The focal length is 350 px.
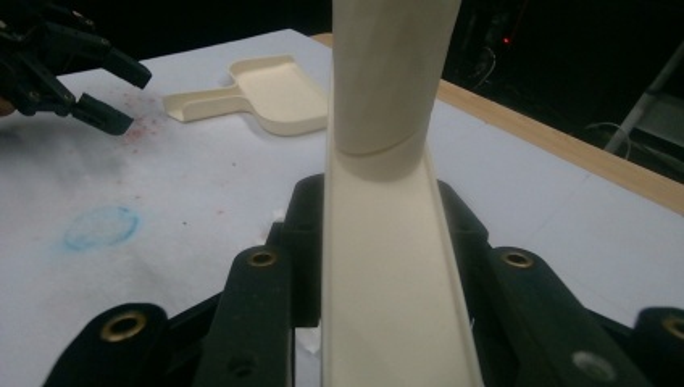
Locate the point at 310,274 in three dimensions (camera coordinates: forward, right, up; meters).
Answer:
(0.078, -0.007, -0.018)

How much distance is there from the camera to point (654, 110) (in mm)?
1271

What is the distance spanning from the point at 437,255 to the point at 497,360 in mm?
23

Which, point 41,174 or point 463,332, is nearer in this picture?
point 463,332

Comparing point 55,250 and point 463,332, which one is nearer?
point 463,332

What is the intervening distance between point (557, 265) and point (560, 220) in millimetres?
54

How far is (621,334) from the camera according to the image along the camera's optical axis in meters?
0.062

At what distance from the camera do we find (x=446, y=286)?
0.072m

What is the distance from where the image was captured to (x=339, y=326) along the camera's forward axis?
67 millimetres

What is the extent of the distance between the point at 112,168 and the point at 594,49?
172.6 cm

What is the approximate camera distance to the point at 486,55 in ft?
5.659

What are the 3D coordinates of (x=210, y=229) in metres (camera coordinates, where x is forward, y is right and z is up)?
(0.266, -0.099, -0.028)

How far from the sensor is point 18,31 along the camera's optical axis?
0.880 ft

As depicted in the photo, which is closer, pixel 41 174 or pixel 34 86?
pixel 34 86

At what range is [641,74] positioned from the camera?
1.266 metres

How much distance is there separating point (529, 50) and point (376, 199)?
1.925 meters

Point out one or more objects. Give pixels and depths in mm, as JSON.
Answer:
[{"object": "dustpan", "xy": [266, 97], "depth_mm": 427}]

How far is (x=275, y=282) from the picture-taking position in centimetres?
6.5
